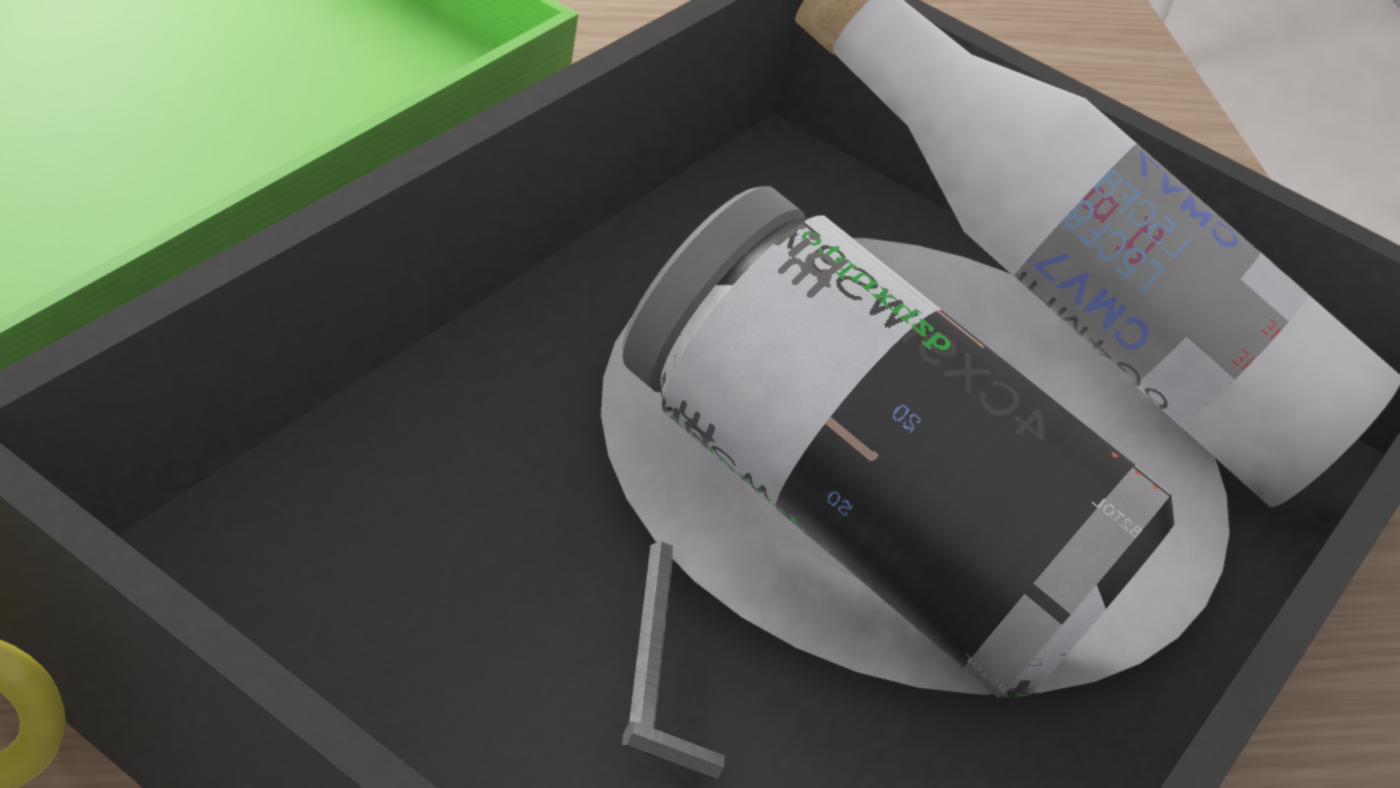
**From the camera's viewpoint, is point column 958, row 334 closer in than point column 365, row 169? (yes/no)**
yes

**Which is further off, the hex key near column 649, row 679 or the bottle near column 1122, row 252?**
bottle

**Report the depth value at the jar near column 894, row 438. Report lengths in centimeters. Roughly is fine.**
46

